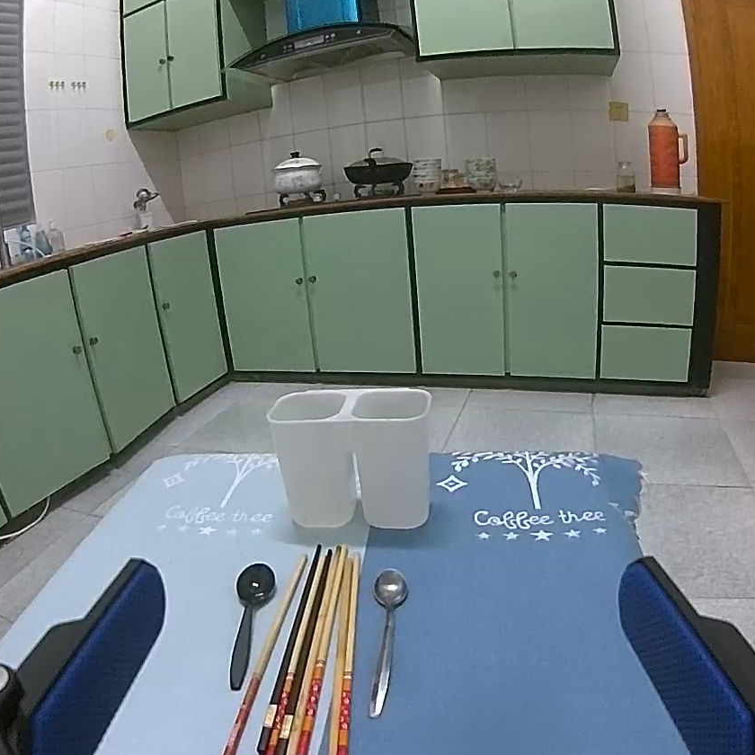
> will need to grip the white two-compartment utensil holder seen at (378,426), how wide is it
5.6 inches
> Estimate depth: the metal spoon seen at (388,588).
17.8 inches
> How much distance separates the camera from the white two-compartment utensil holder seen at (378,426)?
19.3 inches
